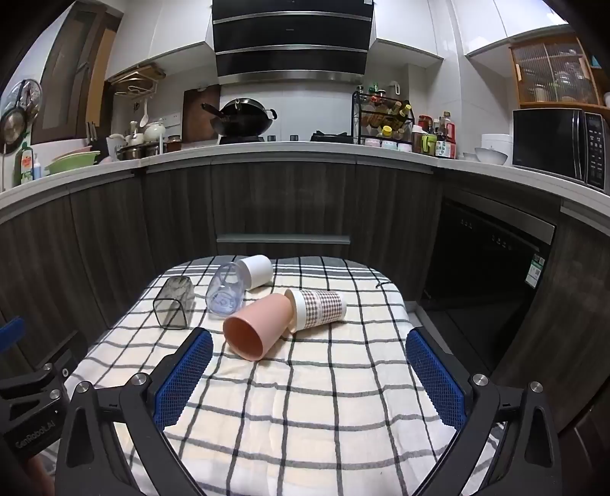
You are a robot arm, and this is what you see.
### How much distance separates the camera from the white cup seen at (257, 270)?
48 cm

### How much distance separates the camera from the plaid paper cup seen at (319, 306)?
37 cm

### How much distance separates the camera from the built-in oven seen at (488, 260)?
61 cm

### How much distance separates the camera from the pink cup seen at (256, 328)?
29 cm

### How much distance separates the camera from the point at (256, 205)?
94 cm

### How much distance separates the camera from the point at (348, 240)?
101 cm

